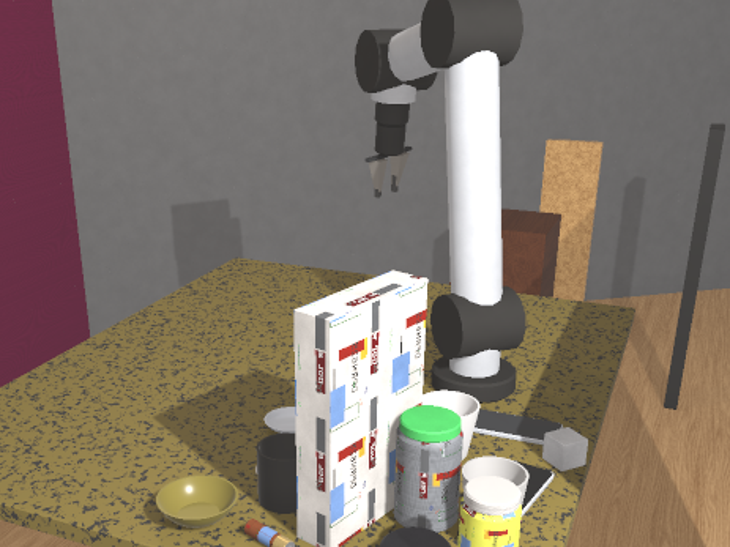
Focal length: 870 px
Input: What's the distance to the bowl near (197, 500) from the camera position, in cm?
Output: 113.3 cm.
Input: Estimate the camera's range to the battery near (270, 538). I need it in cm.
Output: 103.5 cm.
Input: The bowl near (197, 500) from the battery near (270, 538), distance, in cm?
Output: 14.8 cm.
